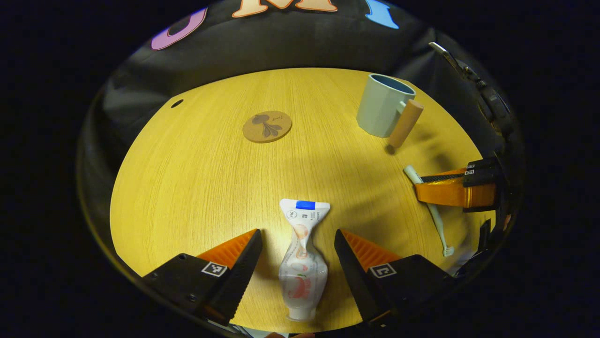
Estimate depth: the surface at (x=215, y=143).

Maybe 21.9 cm.

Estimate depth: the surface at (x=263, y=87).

Maybe 32.9 cm.

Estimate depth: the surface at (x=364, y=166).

Maybe 18.8 cm.

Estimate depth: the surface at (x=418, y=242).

Maybe 12.4 cm.

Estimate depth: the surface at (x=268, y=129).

Maybe 22.6 cm.

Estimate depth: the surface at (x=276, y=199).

Maybe 16.6 cm.

